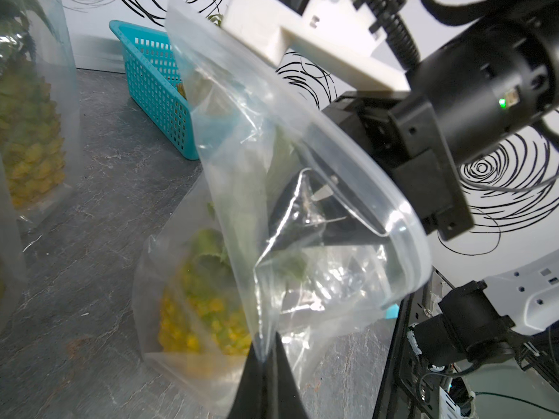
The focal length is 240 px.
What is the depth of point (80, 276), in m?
0.242
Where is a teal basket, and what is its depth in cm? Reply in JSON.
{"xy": [153, 79], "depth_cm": 35.7}
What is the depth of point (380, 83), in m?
0.109
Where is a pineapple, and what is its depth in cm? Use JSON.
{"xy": [24, 113], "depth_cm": 18.9}
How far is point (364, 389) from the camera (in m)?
0.321
